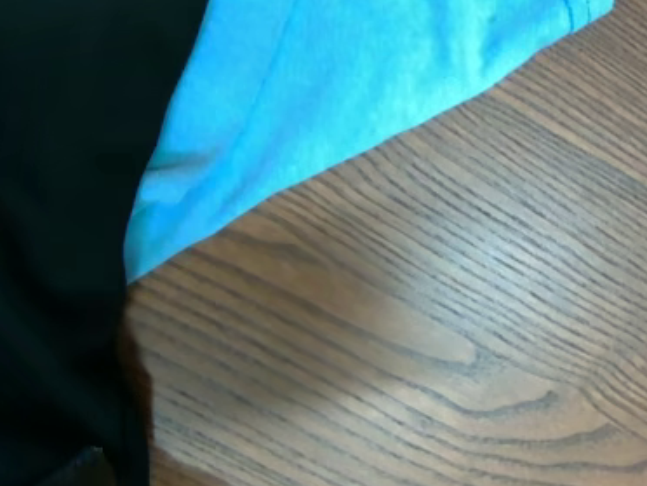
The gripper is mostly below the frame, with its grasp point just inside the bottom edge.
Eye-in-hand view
Query: The black cloth at pixel (6, 67) is to the right of the end effector, true?
Result: no
Query: Along the approach axis only, how far from the fingertips to the black cloth at pixel (6, 67)? Round it. Tell me briefly.
Result: 12 cm forward.
Query: Compute the up-down displacement of the black cloth at pixel (6, 67) from the gripper's pointing axis in the gripper's frame. Round it. Tell me briefly.
Result: 5 cm up relative to the gripper axis.
